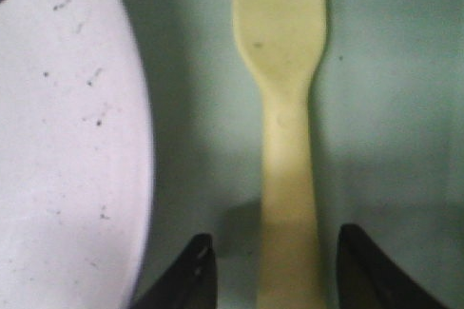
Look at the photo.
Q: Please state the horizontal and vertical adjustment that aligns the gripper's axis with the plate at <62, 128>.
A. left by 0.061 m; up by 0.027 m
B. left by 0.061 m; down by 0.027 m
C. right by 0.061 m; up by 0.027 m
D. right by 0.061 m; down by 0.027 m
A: A
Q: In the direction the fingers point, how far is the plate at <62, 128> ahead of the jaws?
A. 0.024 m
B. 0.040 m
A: A
